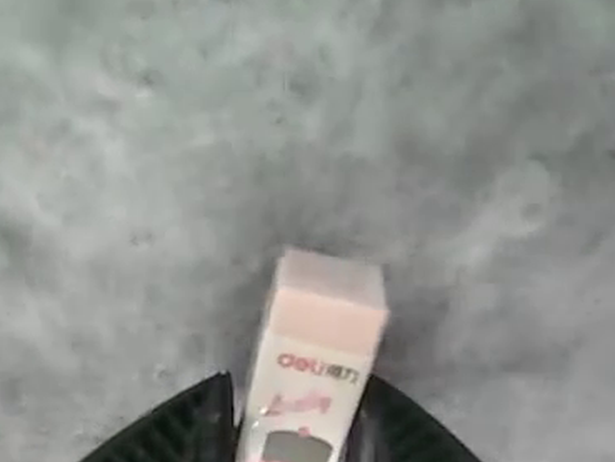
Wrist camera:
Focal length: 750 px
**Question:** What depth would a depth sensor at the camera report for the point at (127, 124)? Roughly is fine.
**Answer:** 109 millimetres

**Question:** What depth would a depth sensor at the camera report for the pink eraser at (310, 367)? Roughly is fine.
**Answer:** 104 millimetres

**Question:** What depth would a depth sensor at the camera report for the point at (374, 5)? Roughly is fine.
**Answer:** 102 millimetres

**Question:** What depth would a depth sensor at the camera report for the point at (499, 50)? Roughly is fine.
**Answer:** 104 millimetres

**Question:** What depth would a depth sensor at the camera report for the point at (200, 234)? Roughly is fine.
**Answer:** 114 millimetres

